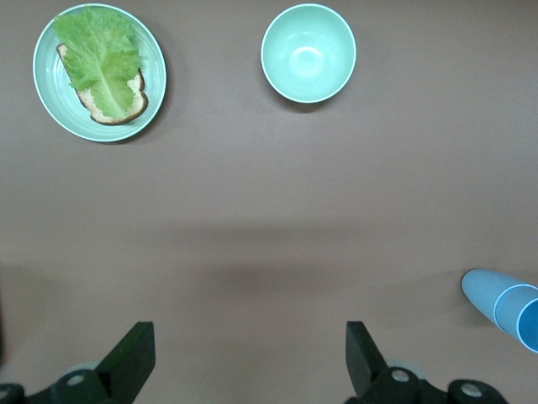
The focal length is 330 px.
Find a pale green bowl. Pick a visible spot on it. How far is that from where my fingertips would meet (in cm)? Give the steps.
Where the fingertips would meet: pixel (251, 329), depth ≈ 16.4 cm
Pale green bowl: pixel (308, 48), depth ≈ 50.6 cm
Ahead = object depth - fingertip depth = 50.6 - 16.4 = 34.2 cm
Right of the fingertips ≈ 6.9 cm
Down from the fingertips ≈ -30.7 cm
Straight-line distance = √(ahead² + right² + down²) = √(34.2² + 6.9² + (-30.7)²) = 46.5 cm
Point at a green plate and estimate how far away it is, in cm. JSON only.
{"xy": [59, 97], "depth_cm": 50.8}
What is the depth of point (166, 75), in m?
0.517
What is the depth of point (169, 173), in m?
0.539
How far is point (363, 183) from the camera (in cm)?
54.3
